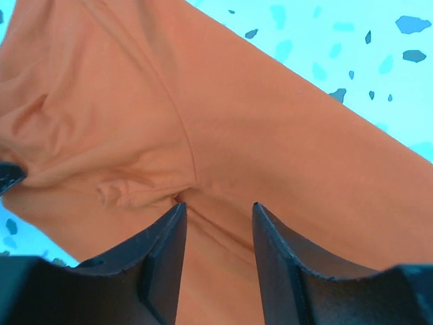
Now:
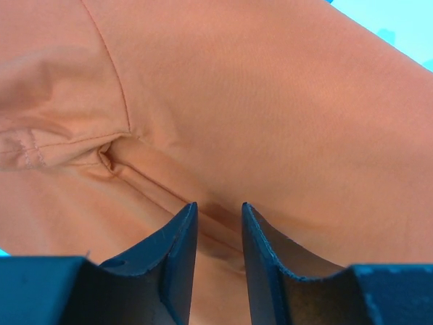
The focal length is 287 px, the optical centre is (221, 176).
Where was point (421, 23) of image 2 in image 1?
[406, 119]
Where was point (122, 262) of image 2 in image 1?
on the gripper
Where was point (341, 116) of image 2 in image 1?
[351, 179]
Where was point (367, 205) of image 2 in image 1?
[372, 246]
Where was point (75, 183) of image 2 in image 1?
[151, 218]
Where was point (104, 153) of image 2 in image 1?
[175, 198]
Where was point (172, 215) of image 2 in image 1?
[222, 246]
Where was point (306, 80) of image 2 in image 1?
[325, 152]
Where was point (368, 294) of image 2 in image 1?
on the gripper
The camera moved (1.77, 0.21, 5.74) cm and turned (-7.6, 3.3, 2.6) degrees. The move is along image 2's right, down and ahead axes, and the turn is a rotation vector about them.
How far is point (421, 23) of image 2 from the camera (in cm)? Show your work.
Same point in image 1: (406, 119)
Lens distortion: small
Corrected for the turn = (406, 119) rotated by (7.6, -3.3, -2.6) degrees = (386, 73)
Disparity in y = 73 - 23 = 50 px
Pixels from centre = 73 - 176 = -103 px
Depth = (focal length · move down - pixels from centre · move ahead) / disparity = (287 · 0.21 - (-103) · 5.74) / 50 = (60.27 - (-591.22)) / 50 = 651.49 / 50 = 13.0 cm
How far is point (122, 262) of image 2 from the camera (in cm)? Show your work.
Same point in image 1: it moves with the camera, so can't triangulate
Estimated depth ≈ 7.3 cm
